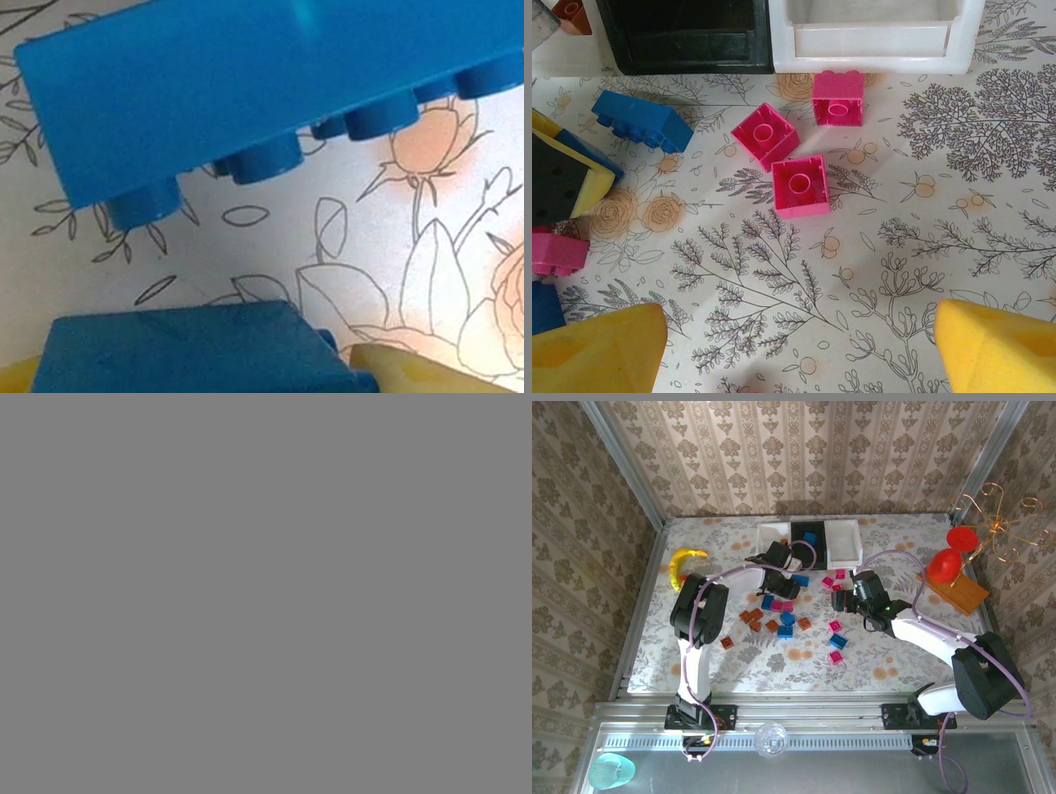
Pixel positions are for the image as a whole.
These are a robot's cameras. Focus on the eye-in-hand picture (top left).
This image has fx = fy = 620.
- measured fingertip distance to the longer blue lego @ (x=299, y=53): 53 mm.
